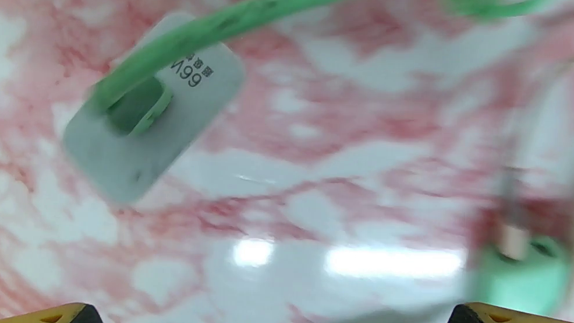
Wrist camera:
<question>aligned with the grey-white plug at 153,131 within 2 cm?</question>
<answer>no</answer>
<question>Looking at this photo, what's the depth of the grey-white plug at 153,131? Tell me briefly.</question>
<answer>I'd say 9.5 cm.</answer>
